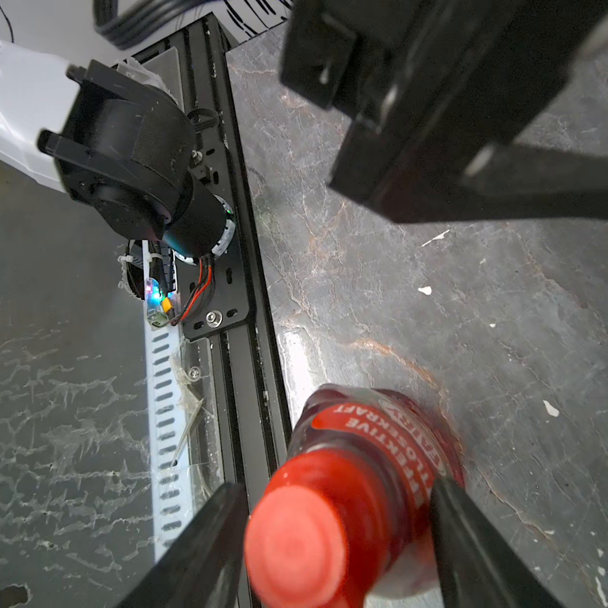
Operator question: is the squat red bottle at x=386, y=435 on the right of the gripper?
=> Yep.
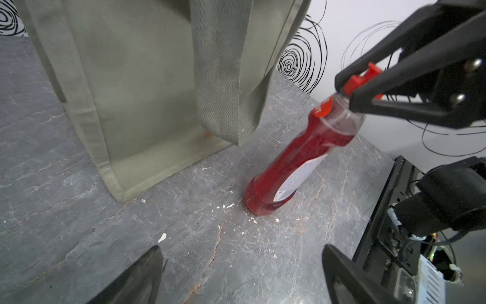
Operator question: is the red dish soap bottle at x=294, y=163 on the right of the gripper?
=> Yep.
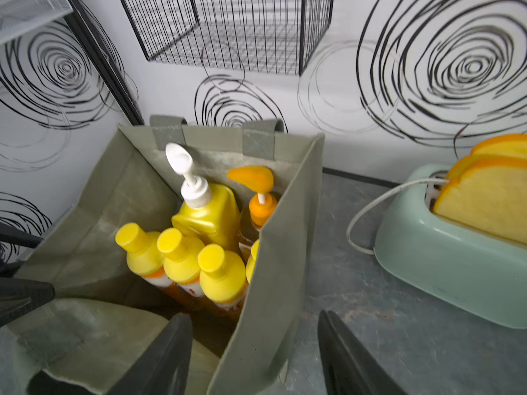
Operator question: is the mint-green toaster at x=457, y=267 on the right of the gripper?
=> Yep.
